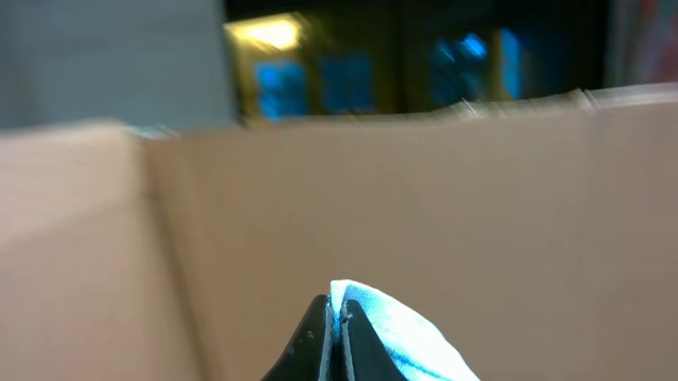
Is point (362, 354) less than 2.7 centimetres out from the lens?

no

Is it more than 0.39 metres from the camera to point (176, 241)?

yes

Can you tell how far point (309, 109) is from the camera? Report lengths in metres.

Point (309, 109) sits about 2.565 metres away.

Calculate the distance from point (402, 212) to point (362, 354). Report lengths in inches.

They're about 20.6 inches apart.

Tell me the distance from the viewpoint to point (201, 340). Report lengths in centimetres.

It's 78.0 centimetres away.

